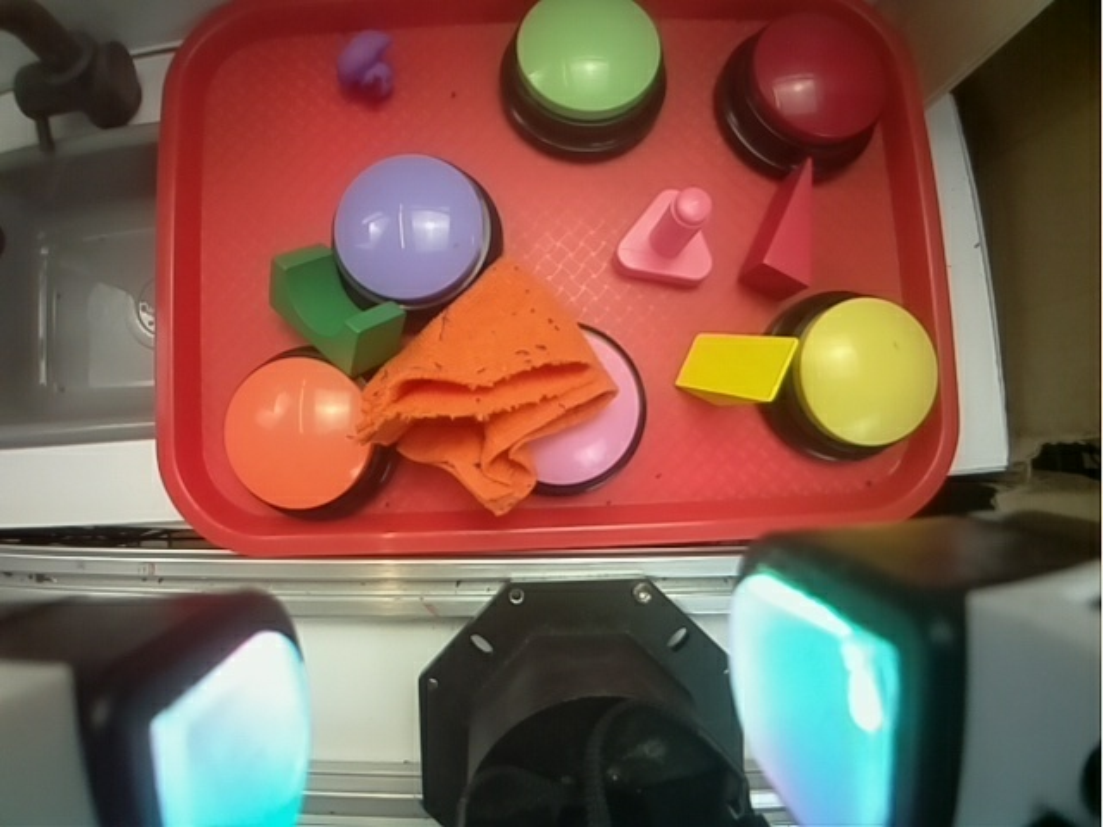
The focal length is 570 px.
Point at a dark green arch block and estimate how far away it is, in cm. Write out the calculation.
Pixel: (328, 309)
Edge pixels: (274, 259), (391, 356)
Span in pixels = sqrt((391 - 274)^2 + (356 - 259)^2) = 152 px
Physical span: about 7.0 cm
Distance = focal length * physical span / span in pixels = 570 * 7.0 / 152 = 26.2 cm
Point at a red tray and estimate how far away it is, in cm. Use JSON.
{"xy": [207, 224], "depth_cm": 30.5}
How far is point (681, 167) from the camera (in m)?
0.31
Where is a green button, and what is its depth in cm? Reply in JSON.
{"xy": [588, 61], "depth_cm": 27.3}
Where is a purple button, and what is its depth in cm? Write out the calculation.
Pixel: (412, 221)
Edge pixels: (333, 232), (490, 232)
Span in pixels = 490 - 333 = 157 px
Physical span: about 7.5 cm
Distance = focal length * physical span / span in pixels = 570 * 7.5 / 157 = 27.2 cm
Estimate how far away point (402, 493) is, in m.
0.29
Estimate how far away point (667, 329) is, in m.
0.30
